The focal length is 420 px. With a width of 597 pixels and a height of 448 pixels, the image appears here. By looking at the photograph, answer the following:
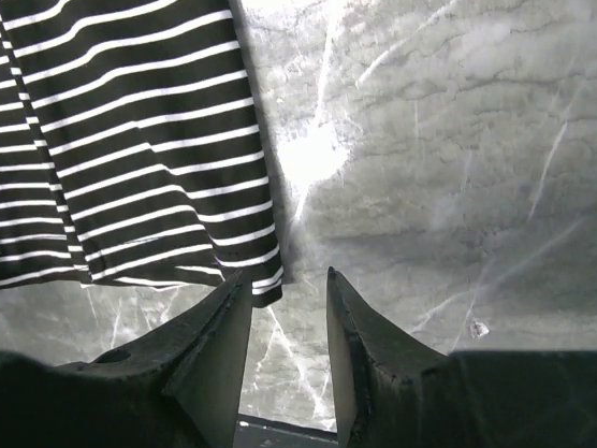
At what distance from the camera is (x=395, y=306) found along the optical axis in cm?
17.0

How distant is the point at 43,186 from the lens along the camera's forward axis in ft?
0.679

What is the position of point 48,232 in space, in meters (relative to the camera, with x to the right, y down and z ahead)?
(-0.131, 0.005, 0.220)

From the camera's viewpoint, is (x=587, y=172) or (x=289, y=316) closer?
(x=587, y=172)

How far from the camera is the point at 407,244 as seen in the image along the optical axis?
15.7 centimetres

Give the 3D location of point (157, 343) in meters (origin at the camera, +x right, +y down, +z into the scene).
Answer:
(-0.028, 0.024, 0.084)

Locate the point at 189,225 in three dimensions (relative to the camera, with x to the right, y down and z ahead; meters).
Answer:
(-0.048, 0.000, 0.186)

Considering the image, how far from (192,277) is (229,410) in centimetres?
9.6

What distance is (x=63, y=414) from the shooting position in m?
0.042

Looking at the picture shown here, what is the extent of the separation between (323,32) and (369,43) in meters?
0.016

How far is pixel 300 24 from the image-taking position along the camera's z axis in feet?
0.456

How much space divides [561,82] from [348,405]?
0.348 ft

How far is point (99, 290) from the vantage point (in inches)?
9.50

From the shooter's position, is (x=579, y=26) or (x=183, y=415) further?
(x=579, y=26)

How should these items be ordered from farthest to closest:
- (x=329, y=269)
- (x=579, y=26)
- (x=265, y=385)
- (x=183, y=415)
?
(x=265, y=385)
(x=329, y=269)
(x=579, y=26)
(x=183, y=415)

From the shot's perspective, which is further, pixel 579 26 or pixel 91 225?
pixel 91 225

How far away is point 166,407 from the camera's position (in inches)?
2.49

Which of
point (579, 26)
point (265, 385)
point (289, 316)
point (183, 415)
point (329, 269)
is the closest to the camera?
point (183, 415)

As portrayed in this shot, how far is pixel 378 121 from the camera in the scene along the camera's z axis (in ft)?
0.467

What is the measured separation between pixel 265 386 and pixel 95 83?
6.46 inches

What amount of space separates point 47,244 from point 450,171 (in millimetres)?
206

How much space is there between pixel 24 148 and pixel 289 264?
0.140 metres

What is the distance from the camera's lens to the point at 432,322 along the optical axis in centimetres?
16.7
